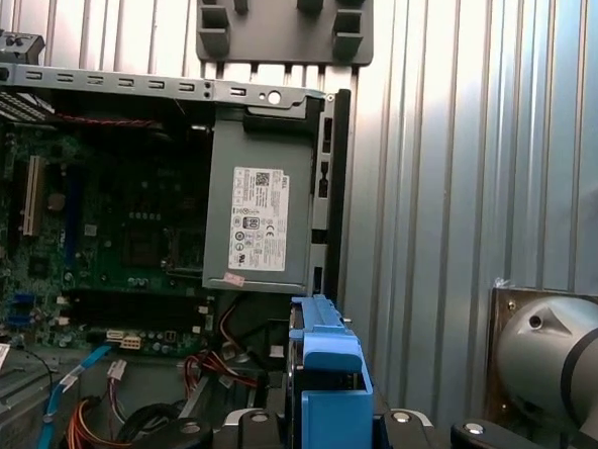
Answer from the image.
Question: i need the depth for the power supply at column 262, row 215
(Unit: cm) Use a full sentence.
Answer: The power supply at column 262, row 215 has a depth from the camera of 30.5 cm.

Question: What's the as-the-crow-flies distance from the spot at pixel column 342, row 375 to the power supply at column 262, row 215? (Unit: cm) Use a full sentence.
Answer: The distance separating the spot at pixel column 342, row 375 and the power supply at column 262, row 215 is roughly 19.5 cm.

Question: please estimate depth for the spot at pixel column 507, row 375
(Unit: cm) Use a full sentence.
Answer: In this image, the depth of the spot at pixel column 507, row 375 is roughly 44.2 cm.

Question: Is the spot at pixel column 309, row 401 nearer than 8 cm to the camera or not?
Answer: no

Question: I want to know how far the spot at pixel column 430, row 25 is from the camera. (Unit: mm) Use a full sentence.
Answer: From the viewpoint of this photo, the spot at pixel column 430, row 25 is 489 mm away.

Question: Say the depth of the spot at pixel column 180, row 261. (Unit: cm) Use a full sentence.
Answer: The spot at pixel column 180, row 261 sits 43.2 cm from the camera.

